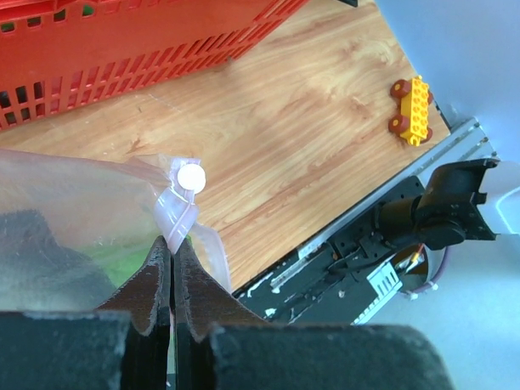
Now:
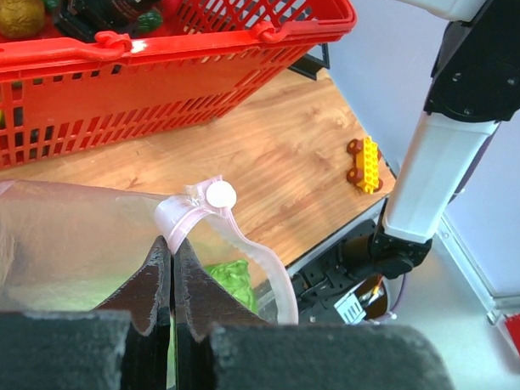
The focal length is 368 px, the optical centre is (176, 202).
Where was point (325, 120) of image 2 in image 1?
[365, 57]
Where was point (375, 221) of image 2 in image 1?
[419, 178]
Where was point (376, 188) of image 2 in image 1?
[424, 139]
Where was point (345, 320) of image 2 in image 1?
[377, 294]
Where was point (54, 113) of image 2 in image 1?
[19, 71]
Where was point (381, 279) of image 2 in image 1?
[422, 245]
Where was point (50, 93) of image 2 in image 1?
[3, 46]
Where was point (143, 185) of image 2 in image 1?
[146, 148]
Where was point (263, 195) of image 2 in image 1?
[289, 152]
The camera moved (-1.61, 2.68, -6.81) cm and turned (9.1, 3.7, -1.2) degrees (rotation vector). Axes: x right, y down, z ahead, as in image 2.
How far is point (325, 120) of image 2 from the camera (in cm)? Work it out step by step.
Match in image 1: (365, 57)
Lens distortion: small
With the camera's turn undone = (365, 57) rotated by (-9.1, -3.7, 1.2) degrees = (330, 128)
Shift in y = 128 - 120 = 8 px, too small to triangulate
Estimated depth: about 69.4 cm
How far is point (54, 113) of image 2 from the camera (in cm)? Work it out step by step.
Match in image 1: (19, 71)
Lens distortion: small
With the camera's turn undone = (19, 71) rotated by (-9.1, -3.7, 1.2) degrees = (0, 128)
Shift in x = 0 - 54 = -54 px
Pixels from centre = 0 - 176 = -176 px
Depth = (focal length * move right - pixels from centre * move ahead) / shift = (368 * (-1.61) - (-176) * (-6.81)) / (-54) = (-592.48 - 1198.56) / (-54) = -1791.04 / (-54) = 33.2 cm
